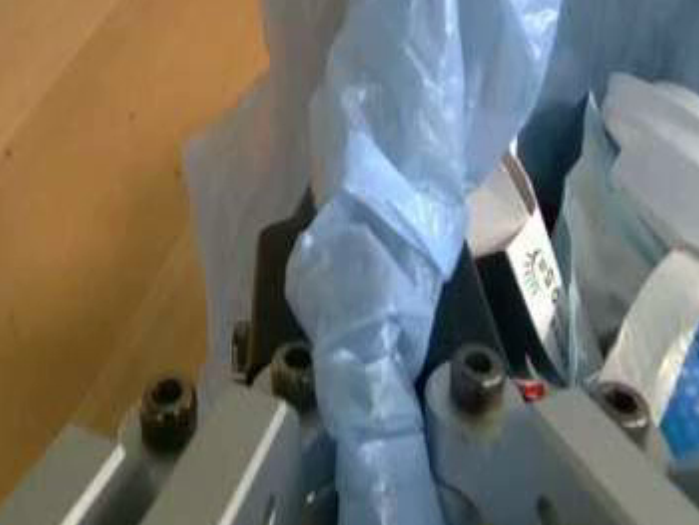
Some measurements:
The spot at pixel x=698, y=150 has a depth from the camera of 0.190 meters.
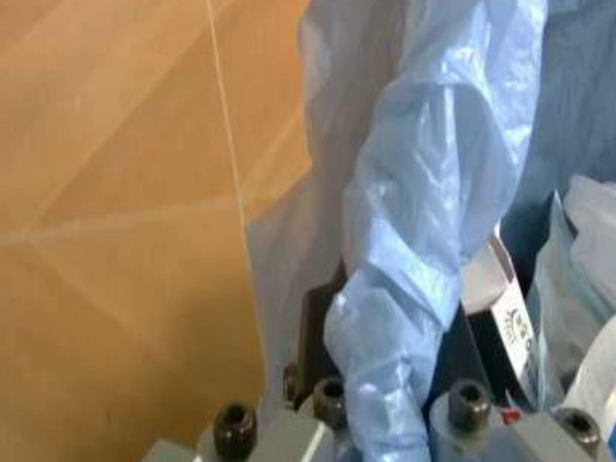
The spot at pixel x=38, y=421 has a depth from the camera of 0.395 meters.
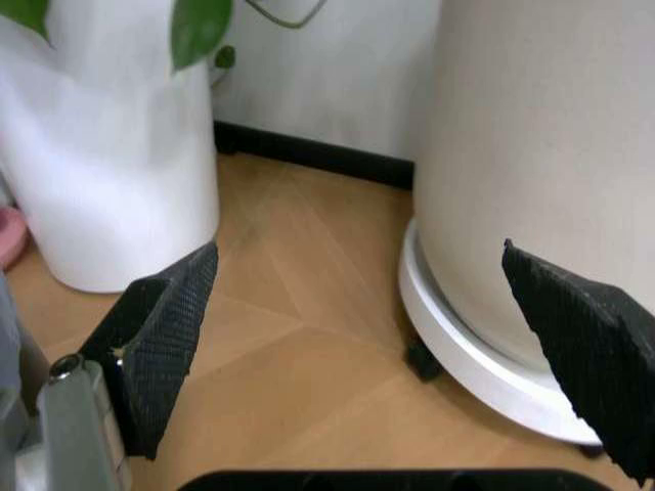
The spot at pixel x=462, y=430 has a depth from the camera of 0.463 meters.
